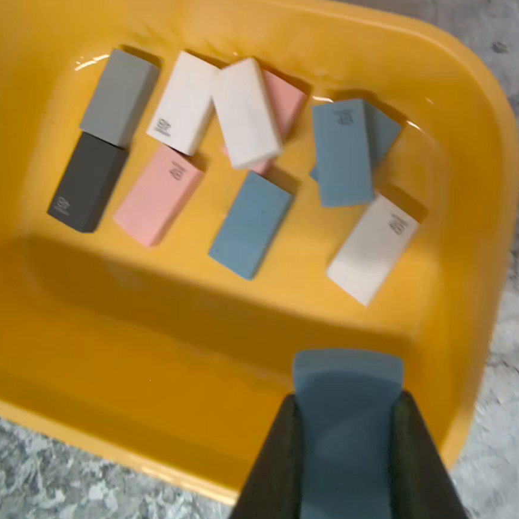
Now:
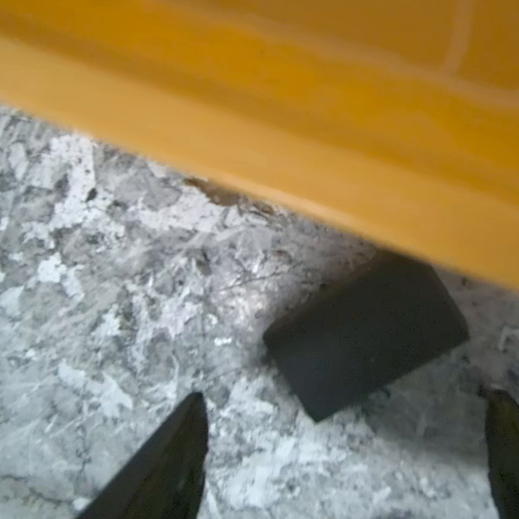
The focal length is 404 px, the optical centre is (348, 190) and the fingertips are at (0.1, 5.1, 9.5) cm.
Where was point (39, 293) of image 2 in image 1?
[87, 508]
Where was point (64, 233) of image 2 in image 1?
[109, 467]
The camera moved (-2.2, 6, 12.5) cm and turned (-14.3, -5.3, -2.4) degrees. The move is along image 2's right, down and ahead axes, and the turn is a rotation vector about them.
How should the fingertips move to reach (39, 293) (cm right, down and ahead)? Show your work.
Match in image 1: (87, 508)
Lens distortion: small
Corrected for the turn = (87, 508) rotated by (14.3, 5.3, 2.4) degrees = (159, 351)
Parallax in x = 159 - 39 = 120 px
Pixels from centre = 159 - 348 = -189 px
Depth = (focal length · move right - pixels from centre · move ahead) / parallax = (404 · (-2.2) - (-189) · 12.5) / 120 = (-888.8 - (-2362.5)) / 120 = 1473.7 / 120 = 12.3 cm
Right of the camera ≈ -9.5 cm
Down from the camera ≈ 2.9 cm
Offset = (right, down, depth) - fingertips = (-9.5, 2.9, 12.3) - (0.1, 5.1, 9.5) = (-9.6, -2.2, 2.8) cm
Between the fingers? no
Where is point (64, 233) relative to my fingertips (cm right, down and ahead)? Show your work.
Match in image 1: (109, 467)
Lens distortion: small
Corrected for the turn = (109, 467) rotated by (14.3, 5.3, 2.4) degrees = (173, 322)
Parallax in x = 173 - 64 = 109 px
Pixels from centre = 173 - 348 = -175 px
Depth = (focal length · move right - pixels from centre · move ahead) / parallax = (404 · (-2.2) - (-175) · 12.5) / 109 = (-888.8 - (-2187.5)) / 109 = 1298.7 / 109 = 11.9 cm
Right of the camera = (x - centre x) · depth / focal length = (64 - 348) · 11.9 / 404 = -8.4 cm
Down from the camera = (y - centre y) · depth / focal length = (233 - 190) · 11.9 / 404 = 1.3 cm
Offset = (right, down, depth) - fingertips = (-8.4, 1.3, 11.9) - (0.1, 5.1, 9.5) = (-8.5, -3.8, 2.4) cm
Between the fingers? no
